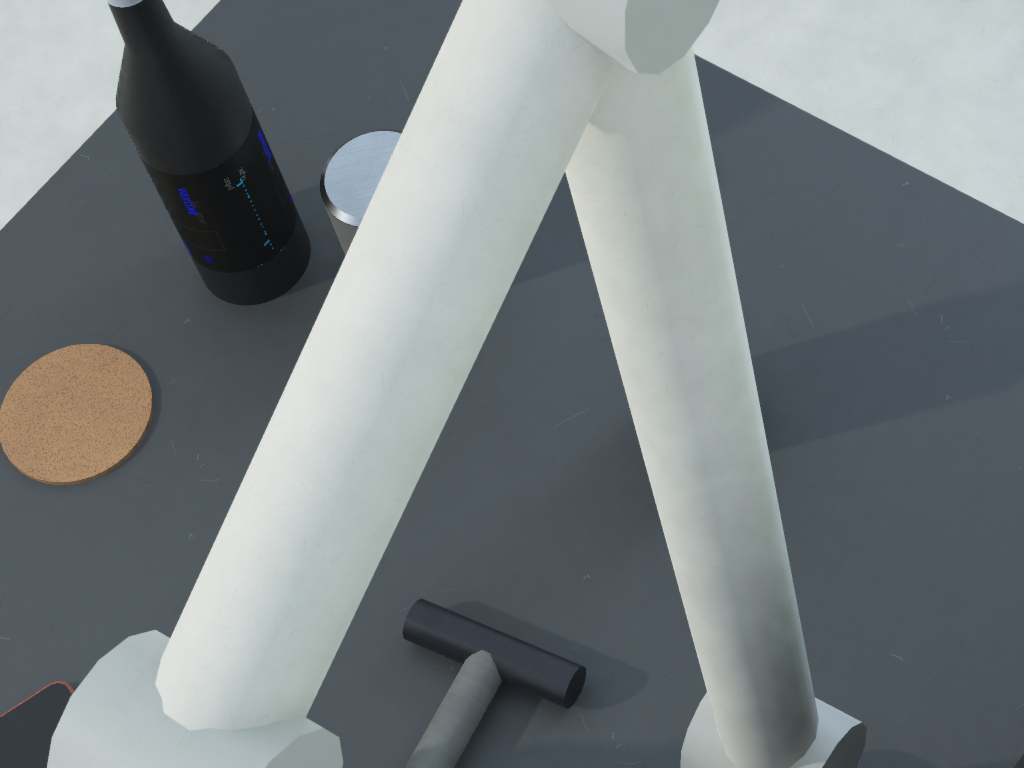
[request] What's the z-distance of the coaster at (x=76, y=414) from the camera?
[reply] 1.69 meters
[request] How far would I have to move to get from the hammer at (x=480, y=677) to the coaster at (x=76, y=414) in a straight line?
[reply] 0.35 meters
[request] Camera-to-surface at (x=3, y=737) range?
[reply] 1.57 meters
